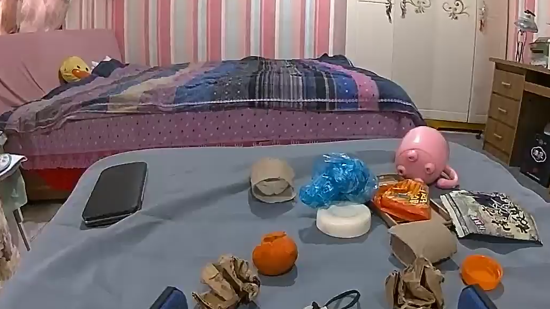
If the photo is flipped horizontally, on which side of the orange cap at [481, 270] would the black phone at [115, 194] appear: right or left?
Options: left | right

right

Drag the cardboard tube at [422, 244] horizontally toward the nearest side edge of the frame. Which of its sides is at the back, right or left?
Options: right | left

left

Does nudging the orange cap at [481, 270] toward the left edge of the picture mean closing in on the white disc at [344, 222] sideways?
Options: no | yes

yes

To crop away whatever lies beyond the cardboard tube at [422, 244], on the side opposite the tangerine at [273, 254], which edge of the image would you trim, right or left?
Options: left | right

right

